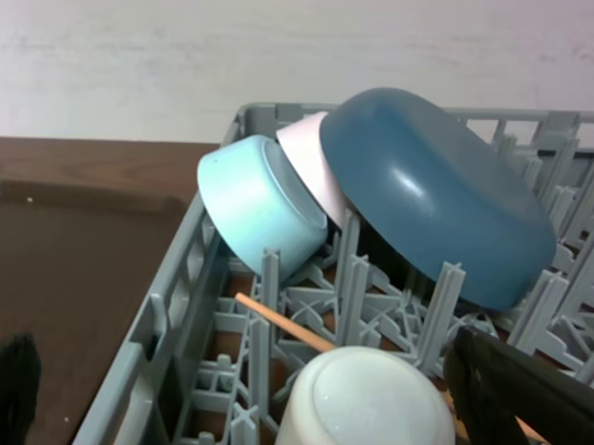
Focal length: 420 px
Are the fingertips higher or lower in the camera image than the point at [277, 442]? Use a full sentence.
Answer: The fingertips are higher in the camera image.
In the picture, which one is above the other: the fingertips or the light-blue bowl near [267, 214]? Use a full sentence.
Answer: In the picture, the light-blue bowl near [267, 214] is above the fingertips.
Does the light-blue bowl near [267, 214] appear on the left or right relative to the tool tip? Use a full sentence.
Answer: The side of the gripper that the light-blue bowl near [267, 214] is on is the right.
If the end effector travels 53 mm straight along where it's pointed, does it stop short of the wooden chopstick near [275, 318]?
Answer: Yes
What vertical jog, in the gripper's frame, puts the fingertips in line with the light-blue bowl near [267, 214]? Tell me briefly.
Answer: Move the gripper 48 mm down.
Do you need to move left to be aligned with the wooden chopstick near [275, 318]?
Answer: No
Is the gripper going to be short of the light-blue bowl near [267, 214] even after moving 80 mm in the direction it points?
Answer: Yes
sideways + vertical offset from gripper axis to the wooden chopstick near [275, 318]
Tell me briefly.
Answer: Move 19 mm to the right and 63 mm down.
